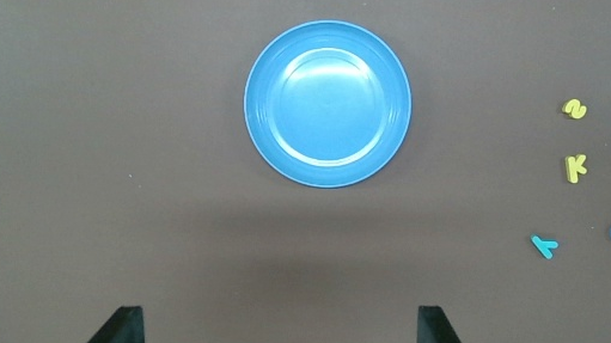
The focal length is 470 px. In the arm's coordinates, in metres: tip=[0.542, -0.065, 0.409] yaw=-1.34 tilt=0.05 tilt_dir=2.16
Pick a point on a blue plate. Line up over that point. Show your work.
Blue plate: at (327, 97)
Spot straight below the gripper: (317, 157)
Error right in the picture: about 0.012 m
Error up in the picture: about 0.073 m
Picture right, in the arm's axes = (cos(yaw), sin(yaw)) = (cos(-1.34), sin(-1.34)) = (0.229, -0.973)
Picture up, in the arm's axes = (-sin(yaw), cos(yaw)) = (0.973, 0.229)
Move = error right * picture right + error up * picture up = 0.012 * (0.229, -0.973) + 0.073 * (0.973, 0.229) = (0.074, 0.005) m
Goal = tip + move = (0.542, -0.065) + (0.074, 0.005) = (0.616, -0.060) m
Length of the move = sqrt(0.074^2 + 0.005^2) = 0.074 m
Lined up already (within 0.02 m)? 0.074 >= 0.02, so no
